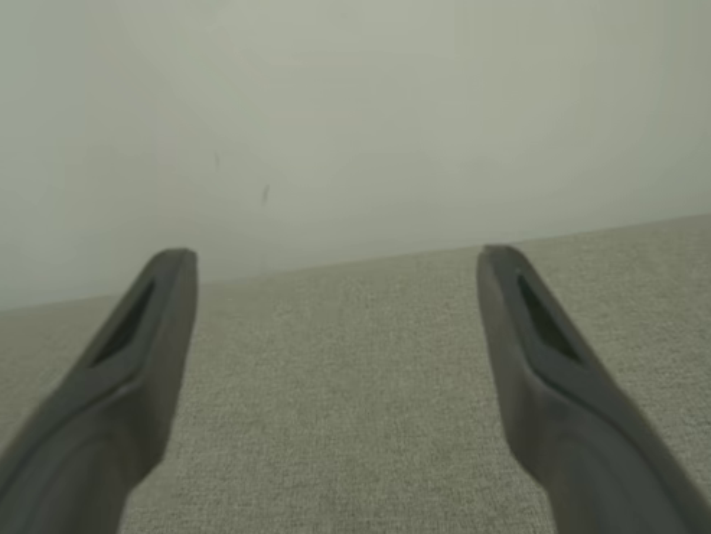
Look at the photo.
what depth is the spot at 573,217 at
0.554 m
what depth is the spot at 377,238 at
0.570 m
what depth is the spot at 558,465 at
0.078 m
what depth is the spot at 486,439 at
0.274 m
